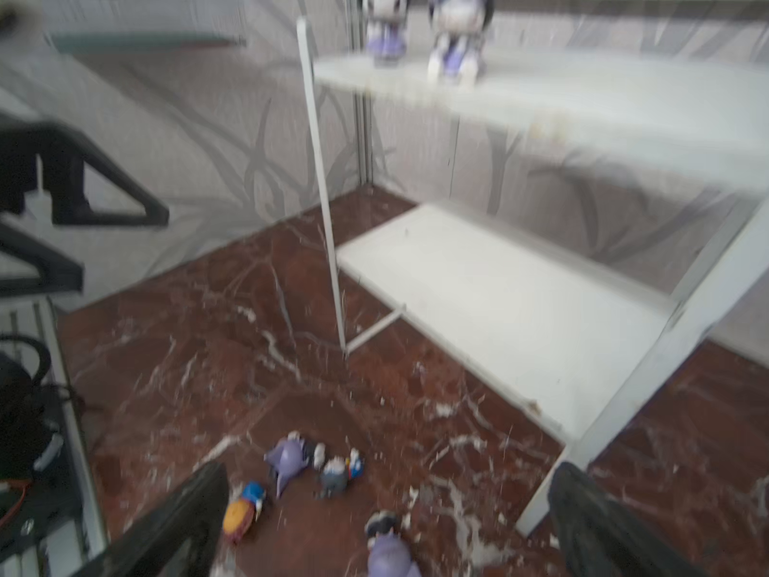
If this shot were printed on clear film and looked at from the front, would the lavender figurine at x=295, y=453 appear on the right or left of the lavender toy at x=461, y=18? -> left
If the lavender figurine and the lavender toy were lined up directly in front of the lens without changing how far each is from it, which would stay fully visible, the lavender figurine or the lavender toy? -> the lavender toy
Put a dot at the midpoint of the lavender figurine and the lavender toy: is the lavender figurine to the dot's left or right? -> left
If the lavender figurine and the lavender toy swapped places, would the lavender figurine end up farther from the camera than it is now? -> no
